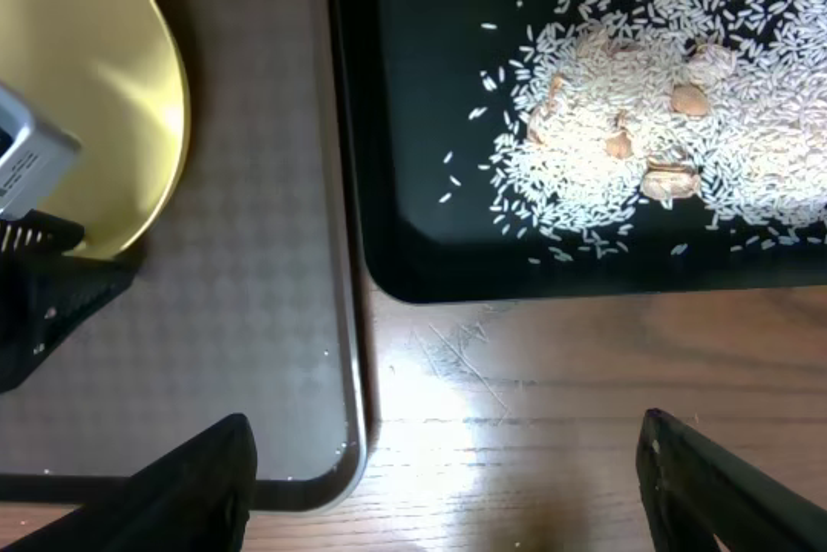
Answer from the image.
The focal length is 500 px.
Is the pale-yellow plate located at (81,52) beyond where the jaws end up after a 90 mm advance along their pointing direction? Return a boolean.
True
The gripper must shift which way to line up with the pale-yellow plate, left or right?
Left.
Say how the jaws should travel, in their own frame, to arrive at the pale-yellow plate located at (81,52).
193 mm to the left, 69 mm up and 218 mm forward.
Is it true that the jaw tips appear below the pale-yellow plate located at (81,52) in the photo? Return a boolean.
True.
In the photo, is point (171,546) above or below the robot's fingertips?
Below.
